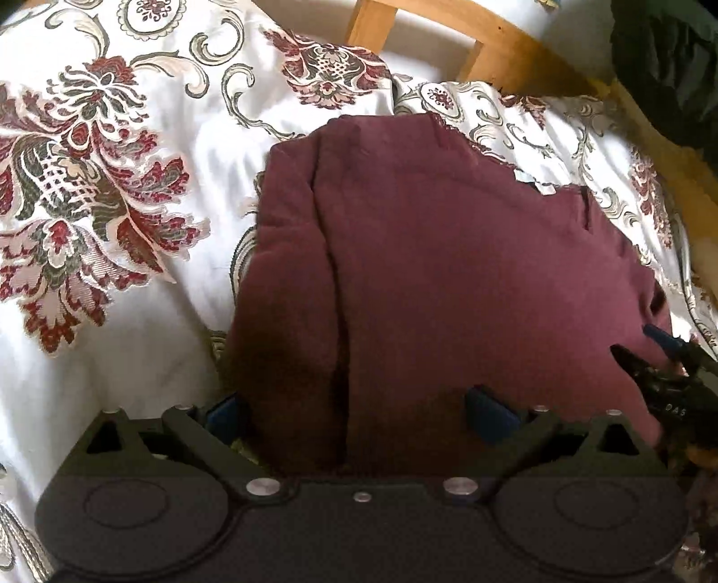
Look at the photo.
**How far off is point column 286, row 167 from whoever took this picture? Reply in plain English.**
The camera is separated from point column 286, row 167 by 19.7 cm.

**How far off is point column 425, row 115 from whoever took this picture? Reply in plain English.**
The camera is separated from point column 425, row 115 by 25.9 cm.

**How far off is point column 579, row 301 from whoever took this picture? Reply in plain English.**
The camera is separated from point column 579, row 301 by 25.5 cm.

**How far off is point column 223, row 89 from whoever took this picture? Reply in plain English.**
The camera is separated from point column 223, row 89 by 22.1 cm.

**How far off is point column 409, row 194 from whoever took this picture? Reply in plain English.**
The camera is separated from point column 409, row 194 by 22.3 cm.

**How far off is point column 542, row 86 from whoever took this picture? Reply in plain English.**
The camera is separated from point column 542, row 86 by 44.1 cm.

